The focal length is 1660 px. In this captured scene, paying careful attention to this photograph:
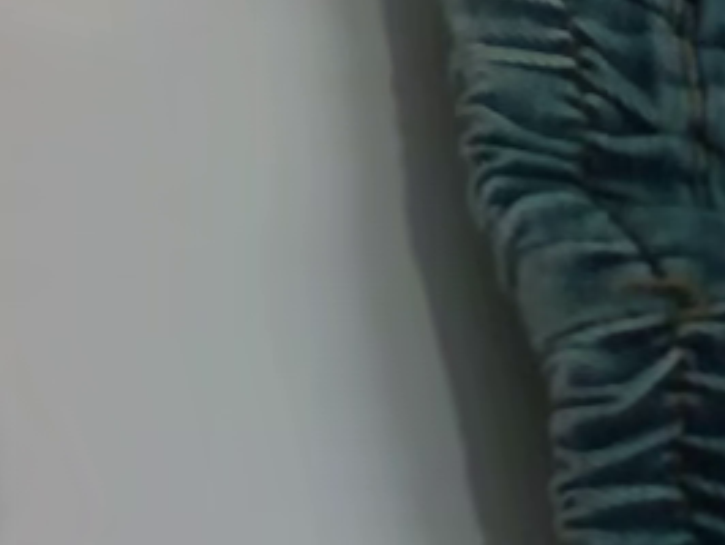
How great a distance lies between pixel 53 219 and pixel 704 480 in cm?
9.2

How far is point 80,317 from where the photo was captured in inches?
8.37

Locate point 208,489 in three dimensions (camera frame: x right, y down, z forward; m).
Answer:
(-0.019, 0.027, 0.210)

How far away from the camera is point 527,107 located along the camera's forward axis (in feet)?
0.818

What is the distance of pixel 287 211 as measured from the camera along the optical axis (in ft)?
0.777

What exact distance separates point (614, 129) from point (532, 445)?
5.2cm

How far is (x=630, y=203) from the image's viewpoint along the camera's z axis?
0.803ft

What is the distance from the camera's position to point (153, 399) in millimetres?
212

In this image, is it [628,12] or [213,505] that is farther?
[628,12]

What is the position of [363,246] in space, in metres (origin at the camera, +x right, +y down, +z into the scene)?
(0.000, -0.004, 0.241)

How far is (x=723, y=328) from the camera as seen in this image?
8.89 inches

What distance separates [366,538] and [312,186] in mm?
53

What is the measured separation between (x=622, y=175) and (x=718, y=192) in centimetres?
2.1

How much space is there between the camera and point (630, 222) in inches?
9.36

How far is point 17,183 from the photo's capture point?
217mm

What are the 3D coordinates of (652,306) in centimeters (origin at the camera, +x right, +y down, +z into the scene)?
(4.0, 0.5, 22.6)

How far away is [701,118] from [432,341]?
61 millimetres

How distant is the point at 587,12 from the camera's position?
26.6 centimetres

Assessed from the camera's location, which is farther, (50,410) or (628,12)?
(628,12)
